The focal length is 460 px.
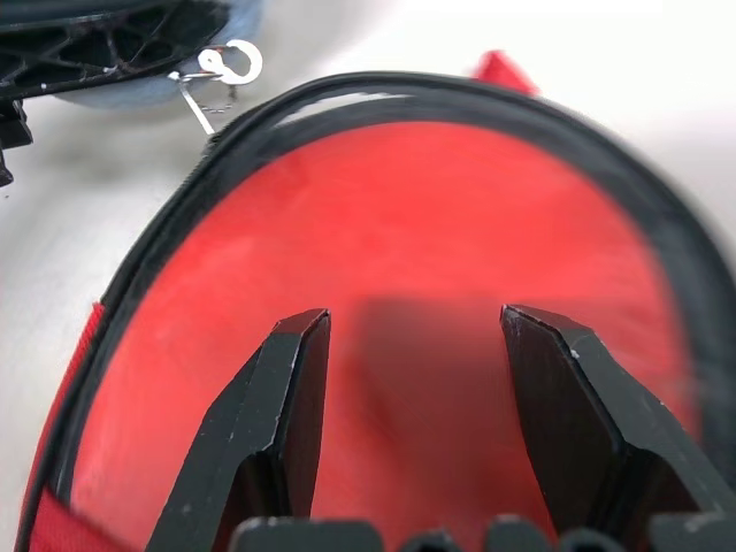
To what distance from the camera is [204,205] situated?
0.149m

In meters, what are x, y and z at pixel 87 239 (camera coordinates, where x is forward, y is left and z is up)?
(0.184, 0.112, 0.015)

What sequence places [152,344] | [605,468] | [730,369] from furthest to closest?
[152,344] > [730,369] > [605,468]

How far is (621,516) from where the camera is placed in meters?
0.063

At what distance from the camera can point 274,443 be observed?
0.202 feet

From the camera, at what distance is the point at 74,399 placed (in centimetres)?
13.1

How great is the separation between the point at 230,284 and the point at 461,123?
8.7cm

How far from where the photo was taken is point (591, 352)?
7.2 centimetres

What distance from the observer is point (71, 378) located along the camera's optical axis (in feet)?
0.439

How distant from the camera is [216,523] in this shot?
53 mm

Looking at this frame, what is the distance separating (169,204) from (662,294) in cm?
14.7

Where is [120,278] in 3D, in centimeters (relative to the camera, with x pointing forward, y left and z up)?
(14.4, 7.8, -0.1)

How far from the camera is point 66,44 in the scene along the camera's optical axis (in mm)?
115

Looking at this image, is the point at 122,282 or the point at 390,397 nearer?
the point at 390,397

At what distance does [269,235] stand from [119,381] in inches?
2.40

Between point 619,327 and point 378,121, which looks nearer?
point 619,327

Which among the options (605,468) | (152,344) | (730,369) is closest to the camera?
(605,468)

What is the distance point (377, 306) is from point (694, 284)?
2.94 inches

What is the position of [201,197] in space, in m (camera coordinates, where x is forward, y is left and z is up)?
(0.150, 0.053, 0.026)

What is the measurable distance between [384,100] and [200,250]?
0.079 metres

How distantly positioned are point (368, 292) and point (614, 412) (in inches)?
2.68

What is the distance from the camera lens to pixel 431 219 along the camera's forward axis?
12.8 centimetres
